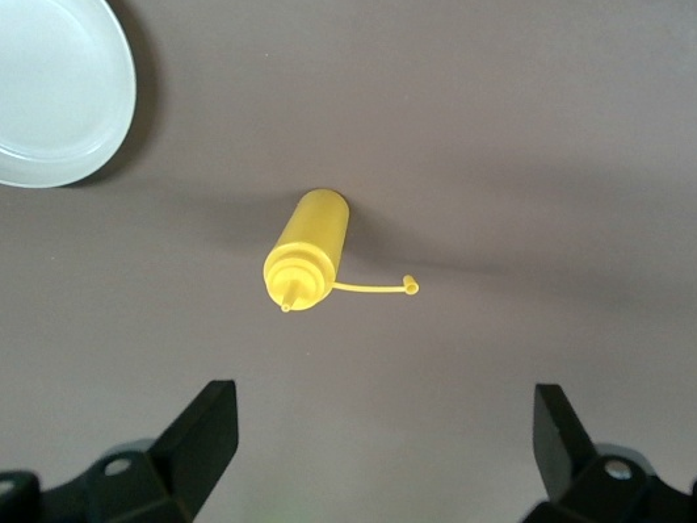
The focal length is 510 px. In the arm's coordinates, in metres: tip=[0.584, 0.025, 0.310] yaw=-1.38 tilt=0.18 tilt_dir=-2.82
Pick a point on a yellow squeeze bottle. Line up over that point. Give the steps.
Yellow squeeze bottle: at (302, 266)
Where the gripper would land: (399, 177)
Error right in the image ≈ -0.062 m
Error up in the image ≈ -0.024 m
Image right, in the arm's axes = (cos(yaw), sin(yaw)) = (cos(-1.38), sin(-1.38)) = (0.190, -0.982)
Image up, in the arm's axes = (-sin(yaw), cos(yaw)) = (0.982, 0.190)
Move = error right * image right + error up * image up = -0.062 * (0.190, -0.982) + (-0.024) * (0.982, 0.190) = (-0.035, 0.056) m
Target = tip + move = (0.584, 0.025) + (-0.035, 0.056) = (0.549, 0.081) m
Distance to move = sqrt((-0.035)^2 + 0.056^2) = 0.066 m
Already lined up (within 0.02 m)? 0.066 >= 0.02, so no
